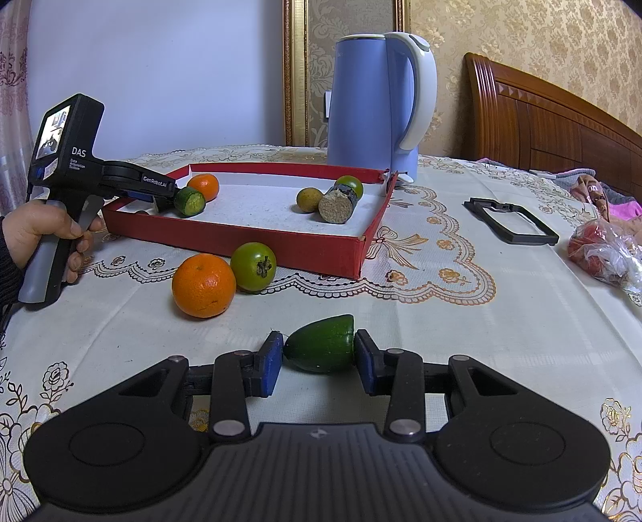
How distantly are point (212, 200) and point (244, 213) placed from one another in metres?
0.068

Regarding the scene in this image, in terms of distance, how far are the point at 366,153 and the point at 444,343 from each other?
31.4 centimetres

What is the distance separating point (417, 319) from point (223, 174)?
0.363 meters

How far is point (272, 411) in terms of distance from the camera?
0.133 metres

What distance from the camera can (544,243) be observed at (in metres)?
0.274

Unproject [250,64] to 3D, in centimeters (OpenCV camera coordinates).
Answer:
(-23.0, -70.5, 85.4)

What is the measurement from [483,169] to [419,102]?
34.5 centimetres

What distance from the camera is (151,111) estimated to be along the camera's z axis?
903mm

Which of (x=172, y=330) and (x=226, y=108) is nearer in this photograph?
(x=172, y=330)

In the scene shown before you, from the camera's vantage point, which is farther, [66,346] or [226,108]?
[226,108]

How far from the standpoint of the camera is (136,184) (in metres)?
0.236

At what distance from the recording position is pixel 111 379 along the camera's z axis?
14.1 centimetres

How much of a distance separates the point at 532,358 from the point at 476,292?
73 mm

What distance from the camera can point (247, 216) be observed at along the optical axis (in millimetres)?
329

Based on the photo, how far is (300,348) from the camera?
0.132 meters

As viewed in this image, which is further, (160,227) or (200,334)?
(160,227)

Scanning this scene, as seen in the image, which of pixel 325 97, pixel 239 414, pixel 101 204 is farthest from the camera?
pixel 325 97

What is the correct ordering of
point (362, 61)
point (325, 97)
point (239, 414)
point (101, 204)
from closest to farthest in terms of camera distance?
point (239, 414) → point (101, 204) → point (362, 61) → point (325, 97)

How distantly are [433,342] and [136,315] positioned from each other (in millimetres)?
207

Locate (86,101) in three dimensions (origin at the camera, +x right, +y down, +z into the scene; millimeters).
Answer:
(-196, -141, 169)

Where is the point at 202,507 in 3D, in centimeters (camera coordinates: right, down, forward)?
(-1.8, 3.8, 3.4)

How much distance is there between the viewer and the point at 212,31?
770mm

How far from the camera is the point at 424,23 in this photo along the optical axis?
74.5 centimetres
